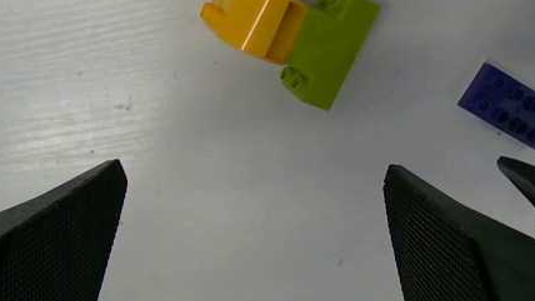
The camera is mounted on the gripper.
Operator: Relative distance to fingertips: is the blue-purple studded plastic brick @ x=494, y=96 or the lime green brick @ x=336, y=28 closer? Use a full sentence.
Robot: Between the blue-purple studded plastic brick @ x=494, y=96 and the lime green brick @ x=336, y=28, my fingertips are closest to the lime green brick.
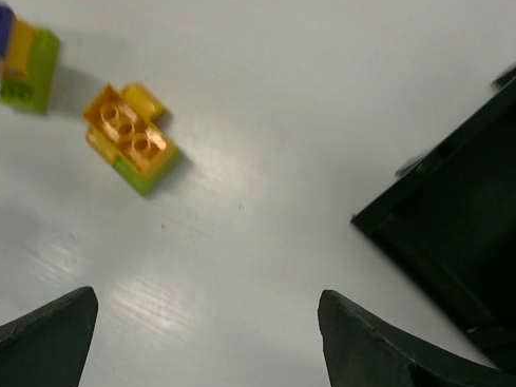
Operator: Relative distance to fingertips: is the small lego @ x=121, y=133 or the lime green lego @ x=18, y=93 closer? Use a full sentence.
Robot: Between the small lego @ x=121, y=133 and the lime green lego @ x=18, y=93, my fingertips are closest to the small lego.
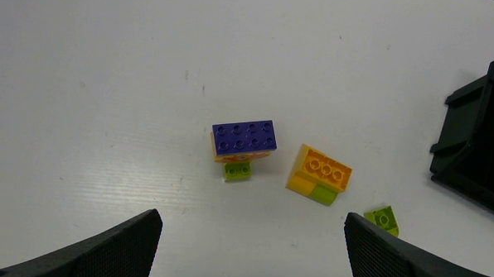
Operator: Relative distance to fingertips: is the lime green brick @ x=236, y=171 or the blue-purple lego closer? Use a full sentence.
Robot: Between the lime green brick @ x=236, y=171 and the blue-purple lego, my fingertips are closest to the blue-purple lego.
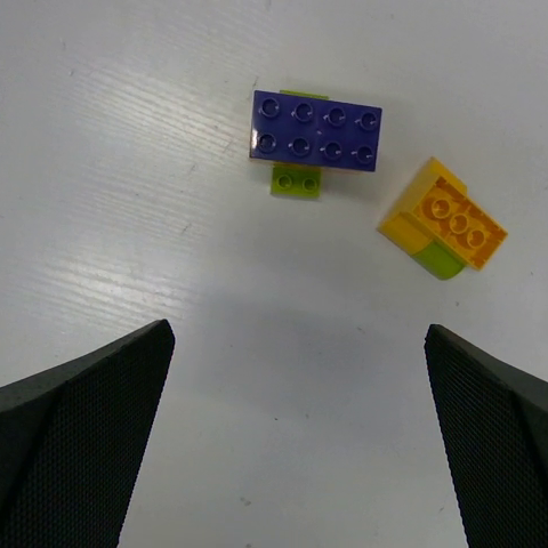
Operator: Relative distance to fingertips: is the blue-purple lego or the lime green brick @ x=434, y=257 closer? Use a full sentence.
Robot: Between the blue-purple lego and the lime green brick @ x=434, y=257, my fingertips are closest to the blue-purple lego.
